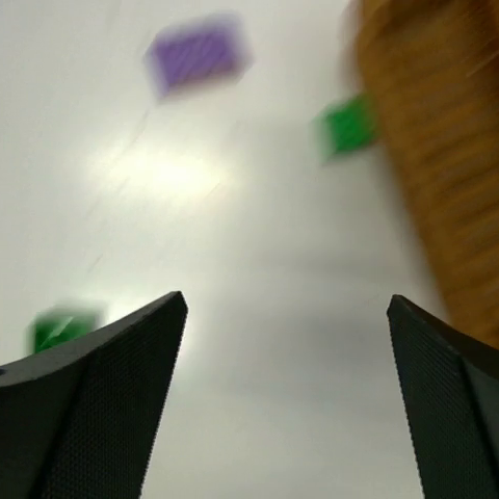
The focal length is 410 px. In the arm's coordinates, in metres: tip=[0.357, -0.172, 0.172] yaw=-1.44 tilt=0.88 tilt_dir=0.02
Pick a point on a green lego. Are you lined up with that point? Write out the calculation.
Green lego: at (349, 127)
Spot straight below the gripper: (264, 274)
Error right in the picture ≈ 0.057 m
Error up in the picture ≈ 0.105 m
Picture right, in the arm's axes = (cos(yaw), sin(yaw)) = (cos(-1.44), sin(-1.44)) = (0.130, -0.991)
Picture up, in the arm's axes = (-sin(yaw), cos(yaw)) = (0.991, 0.130)
Move = error right × picture right + error up × picture up = 0.057 × (0.130, -0.991) + 0.105 × (0.991, 0.130) = (0.111, -0.043) m
Target = tip + move = (0.357, -0.172) + (0.111, -0.043) = (0.468, -0.215) m
Length of the move = √(0.111² + (-0.043)²) = 0.119 m
Lined up (within 0.02 m)? 0.119 ≥ 0.02, so no
